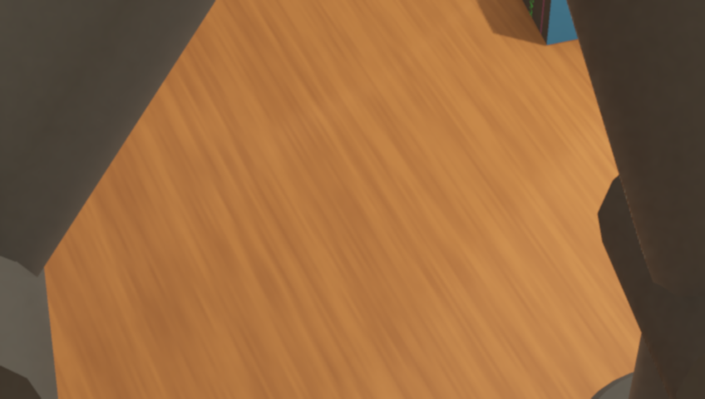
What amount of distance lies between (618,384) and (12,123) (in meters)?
0.414

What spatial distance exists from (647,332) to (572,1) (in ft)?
0.503

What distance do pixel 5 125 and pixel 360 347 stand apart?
0.438 m

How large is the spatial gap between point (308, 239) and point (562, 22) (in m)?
0.193

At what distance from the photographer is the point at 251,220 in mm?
762

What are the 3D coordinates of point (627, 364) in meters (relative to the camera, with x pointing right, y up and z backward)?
(0.123, -0.074, -0.700)

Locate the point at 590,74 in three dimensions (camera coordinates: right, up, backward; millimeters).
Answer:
(68, 36, -447)

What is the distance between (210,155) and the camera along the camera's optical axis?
79.2 centimetres

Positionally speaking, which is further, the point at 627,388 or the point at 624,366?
the point at 624,366

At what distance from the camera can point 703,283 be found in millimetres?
498

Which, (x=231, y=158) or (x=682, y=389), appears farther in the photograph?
(x=231, y=158)

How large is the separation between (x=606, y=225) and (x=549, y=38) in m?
0.299

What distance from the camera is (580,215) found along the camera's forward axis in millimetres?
761

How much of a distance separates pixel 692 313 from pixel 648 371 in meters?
0.067

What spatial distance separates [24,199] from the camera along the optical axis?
0.292 metres

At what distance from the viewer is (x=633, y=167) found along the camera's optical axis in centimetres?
46.7

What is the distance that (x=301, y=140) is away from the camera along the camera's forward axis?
2.621 feet

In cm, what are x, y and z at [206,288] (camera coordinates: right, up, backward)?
(-6.8, -4.1, -73.4)

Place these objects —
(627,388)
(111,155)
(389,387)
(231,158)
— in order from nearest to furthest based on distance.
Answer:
(111,155) → (627,388) → (389,387) → (231,158)

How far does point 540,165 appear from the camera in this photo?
0.784m

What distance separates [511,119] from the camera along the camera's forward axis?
0.807 m

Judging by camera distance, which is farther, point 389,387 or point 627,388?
point 389,387

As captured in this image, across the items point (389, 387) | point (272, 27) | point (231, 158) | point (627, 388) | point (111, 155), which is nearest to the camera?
point (111, 155)
